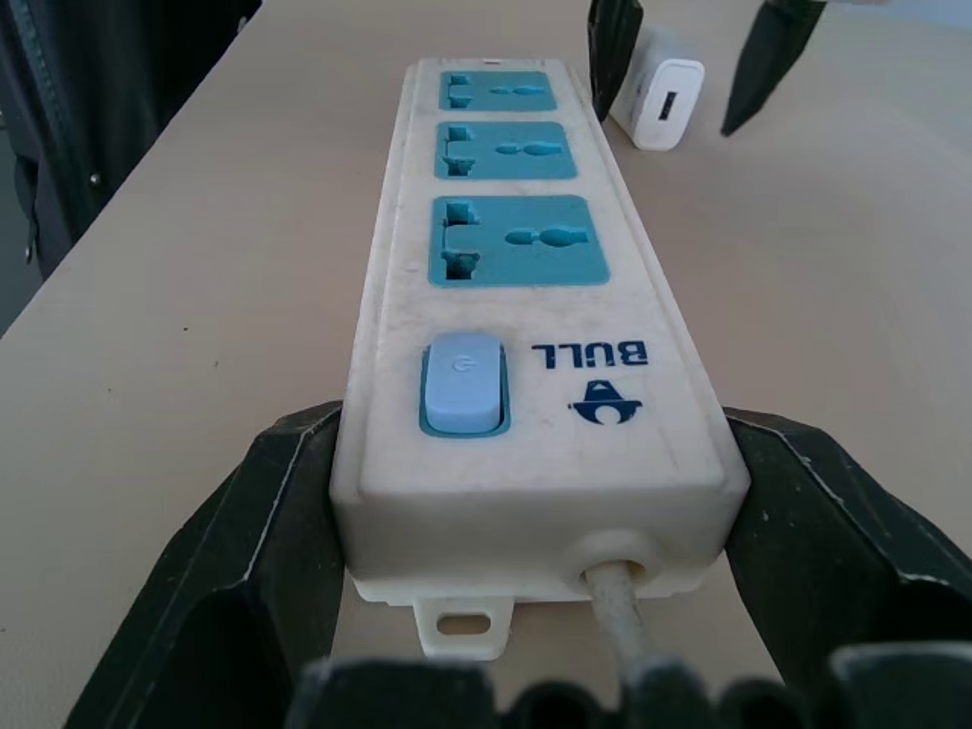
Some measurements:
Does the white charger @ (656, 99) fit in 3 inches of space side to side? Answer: Yes
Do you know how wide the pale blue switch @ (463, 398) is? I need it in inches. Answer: 0.4 inches
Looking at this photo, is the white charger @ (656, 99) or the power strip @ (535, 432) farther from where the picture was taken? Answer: The white charger
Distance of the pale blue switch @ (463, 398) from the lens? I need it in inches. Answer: 3.1 inches
